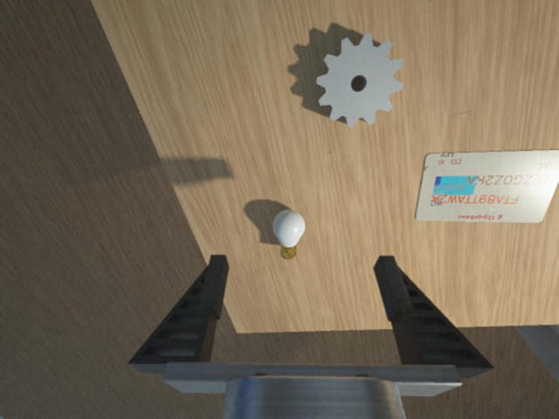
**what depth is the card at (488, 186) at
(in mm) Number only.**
183

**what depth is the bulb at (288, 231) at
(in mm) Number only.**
199

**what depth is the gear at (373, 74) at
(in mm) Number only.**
154

